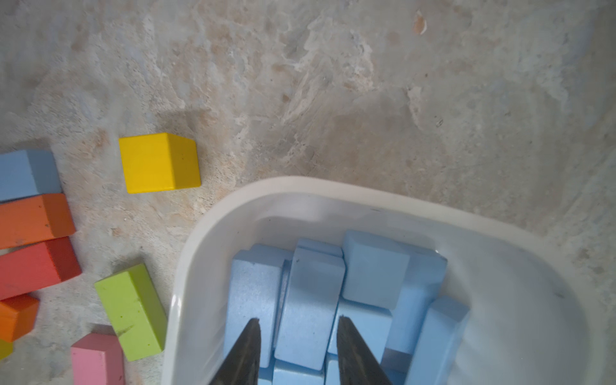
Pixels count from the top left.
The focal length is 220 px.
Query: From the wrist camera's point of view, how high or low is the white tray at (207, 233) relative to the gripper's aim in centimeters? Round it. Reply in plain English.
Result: The up/down offset of the white tray at (207, 233) from the tool axis, in the tool frame, is 4 cm up.
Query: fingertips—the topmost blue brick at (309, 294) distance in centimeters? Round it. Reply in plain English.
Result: Measured at the fingertips, my distance to the topmost blue brick at (309, 294) is 3 cm.
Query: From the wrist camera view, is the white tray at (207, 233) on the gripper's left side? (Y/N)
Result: Y.
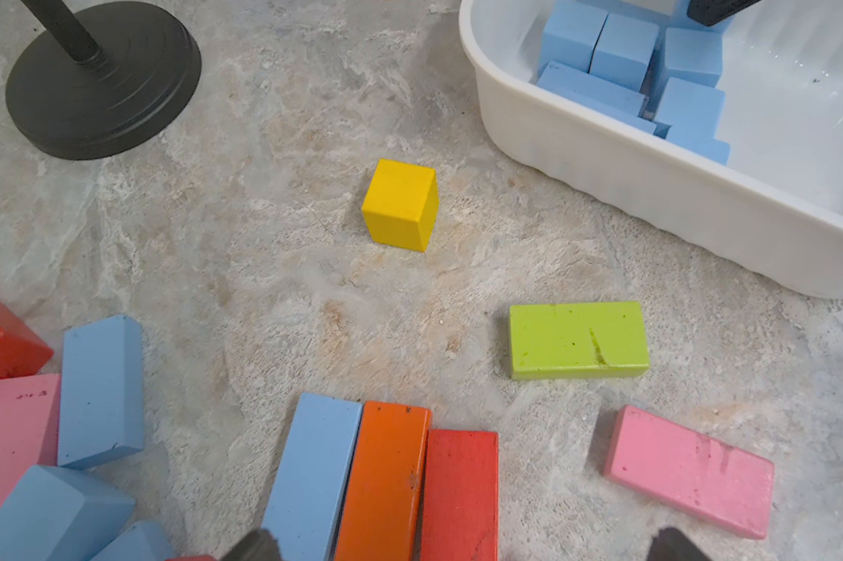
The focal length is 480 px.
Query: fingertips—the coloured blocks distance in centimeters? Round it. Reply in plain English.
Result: Measured at the fingertips, my distance to the coloured blocks is 10 cm.
